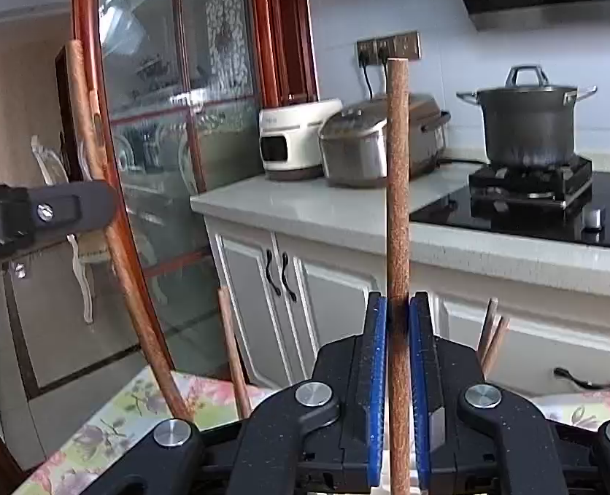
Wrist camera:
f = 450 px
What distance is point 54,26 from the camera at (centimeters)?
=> 425.6 cm.
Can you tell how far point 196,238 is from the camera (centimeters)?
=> 159.5 cm.
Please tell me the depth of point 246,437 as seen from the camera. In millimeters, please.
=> 73 mm.
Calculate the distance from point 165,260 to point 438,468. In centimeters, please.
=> 154.3 cm.
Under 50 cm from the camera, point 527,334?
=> No.
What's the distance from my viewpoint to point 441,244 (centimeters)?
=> 68.7 cm.
